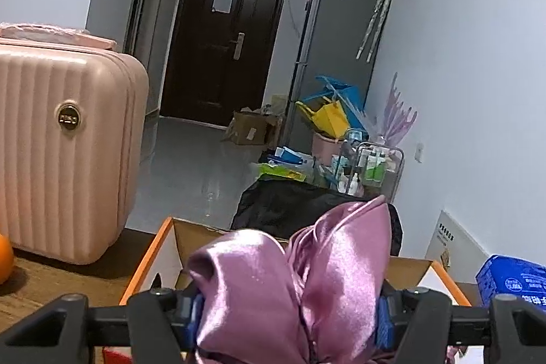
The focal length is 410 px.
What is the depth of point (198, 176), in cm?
304.8
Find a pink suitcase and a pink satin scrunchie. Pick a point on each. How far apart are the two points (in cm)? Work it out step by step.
Pink suitcase: at (26, 135), depth ~ 34.4 cm
Pink satin scrunchie: at (291, 316), depth ~ 11.1 cm
Offset across the image ~ 27.7 cm
Depth offset = 34.4 - 11.1 = 23.3 cm
Straight-line distance = sqrt(offset across the image**2 + depth offset**2) = sqrt(27.7**2 + 23.3**2) = 36.2 cm
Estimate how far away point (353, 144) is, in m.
2.115
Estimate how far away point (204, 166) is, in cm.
326.3
